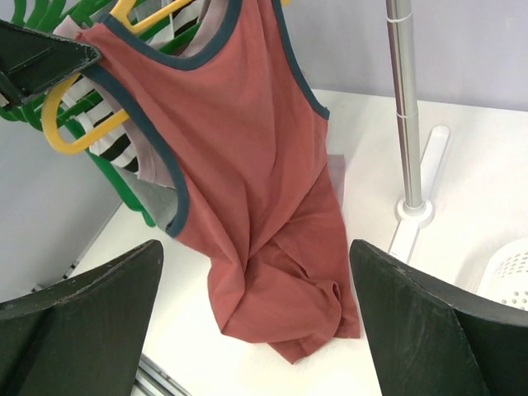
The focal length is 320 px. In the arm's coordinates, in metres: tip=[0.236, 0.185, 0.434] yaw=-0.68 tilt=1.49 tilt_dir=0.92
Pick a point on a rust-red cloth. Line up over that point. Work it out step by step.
Rust-red cloth: pixel (232, 115)
Spot straight below the gripper: (350, 368)
Offset right in the image: about -0.084 m
Offset up in the image: about 0.266 m
Image right, in the arm's axes = (cos(yaw), sin(yaw)) = (cos(-0.68), sin(-0.68)) = (0.778, -0.629)
Image up, in the arm's axes = (-sin(yaw), cos(yaw)) = (0.629, 0.778)
Move = offset right * image right + offset up * image up = -0.084 * (0.778, -0.629) + 0.266 * (0.629, 0.778) = (0.102, 0.260) m
New position = tip + move = (0.236, 0.185) + (0.102, 0.260) = (0.338, 0.445) m
Distance to move = sqrt(0.102^2 + 0.260^2) = 0.279 m
Lined up before moving (within 0.02 m)? 0.279 >= 0.02, so no
